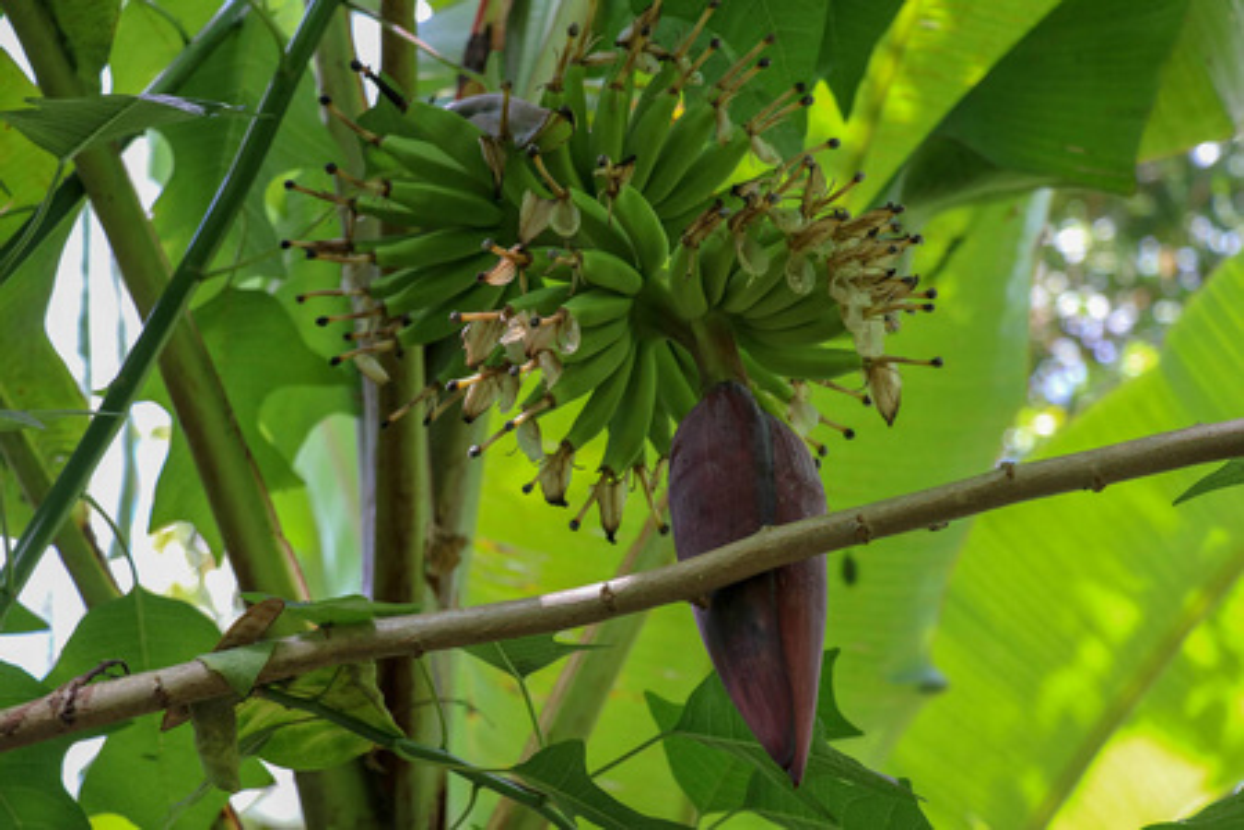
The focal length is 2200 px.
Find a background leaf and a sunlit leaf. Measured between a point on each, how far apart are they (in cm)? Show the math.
Background leaf: at (523, 654), depth: about 122.0 cm
Sunlit leaf: at (313, 731), depth: about 125.6 cm
Difference across the image: about 13.1 cm
Depth difference = 125.6 - 122.0 = 3.6 cm
Straight-line distance = sqrt(difference across the image^2 + depth difference^2) = sqrt(13.1^2 + 3.6^2) = 13.6 cm
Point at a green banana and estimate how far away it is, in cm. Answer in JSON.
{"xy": [421, 247], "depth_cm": 138.0}
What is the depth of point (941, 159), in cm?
181.8
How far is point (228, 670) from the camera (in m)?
1.069
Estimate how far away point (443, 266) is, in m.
1.417
